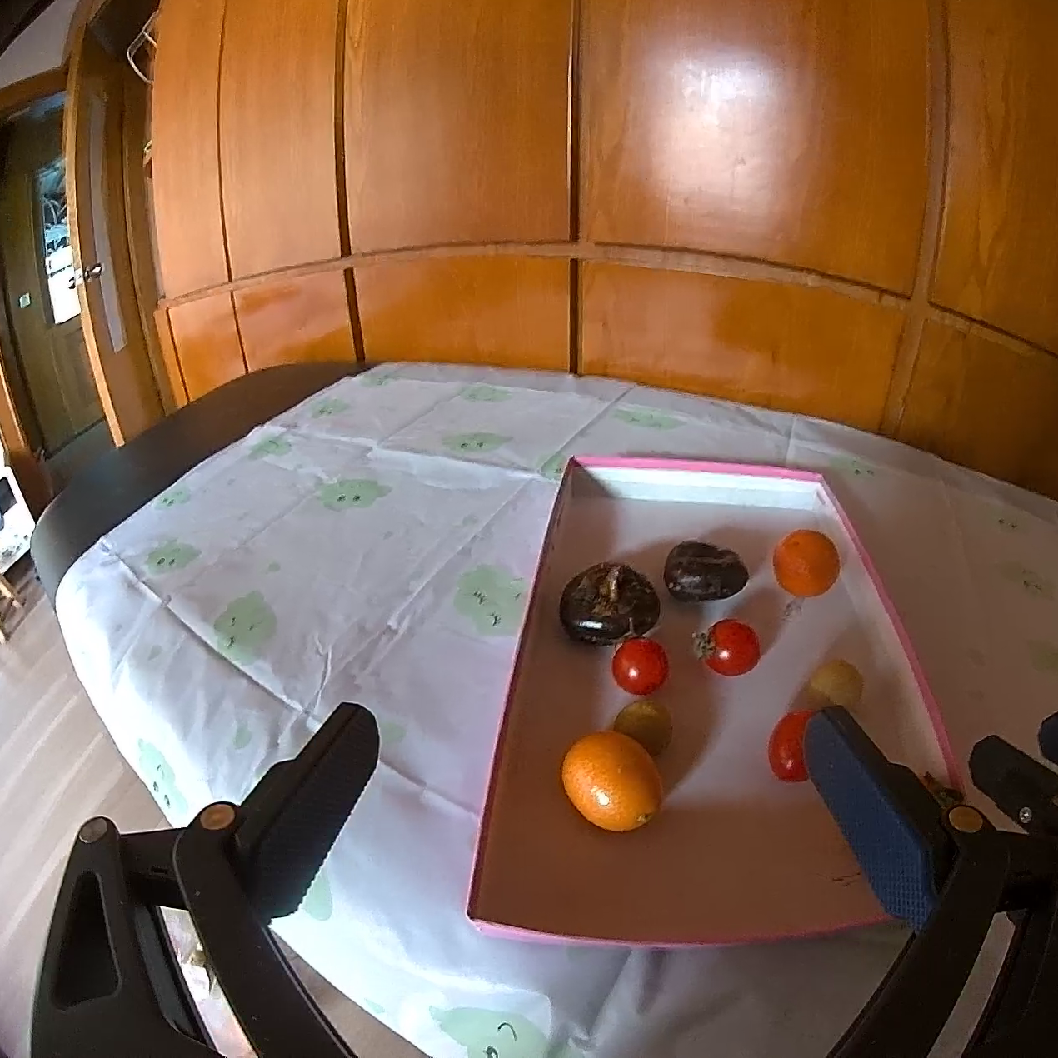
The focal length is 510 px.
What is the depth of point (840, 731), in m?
0.09
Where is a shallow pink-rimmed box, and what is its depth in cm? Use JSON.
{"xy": [511, 709], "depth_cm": 19.5}
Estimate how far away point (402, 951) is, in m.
0.14
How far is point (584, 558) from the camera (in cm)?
30.6
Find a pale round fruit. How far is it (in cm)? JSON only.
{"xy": [836, 684], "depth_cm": 20.8}
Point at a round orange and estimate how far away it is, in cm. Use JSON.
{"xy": [805, 563], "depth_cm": 26.2}
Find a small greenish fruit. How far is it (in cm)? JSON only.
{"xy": [646, 723], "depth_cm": 19.7}
